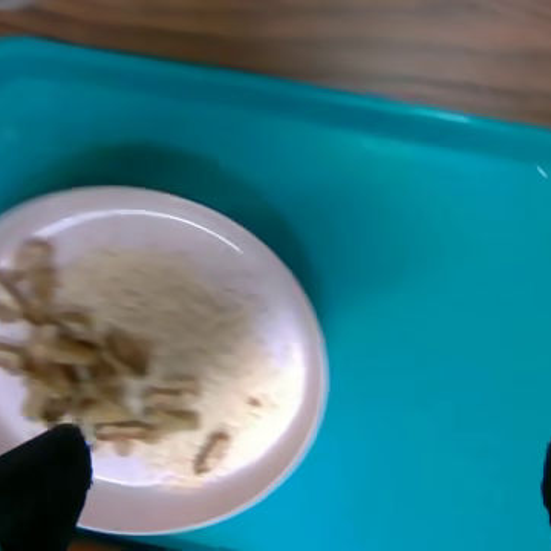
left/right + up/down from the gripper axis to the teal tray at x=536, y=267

0.114 metres to the right and 0.037 metres down

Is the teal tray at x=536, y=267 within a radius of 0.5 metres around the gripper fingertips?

yes

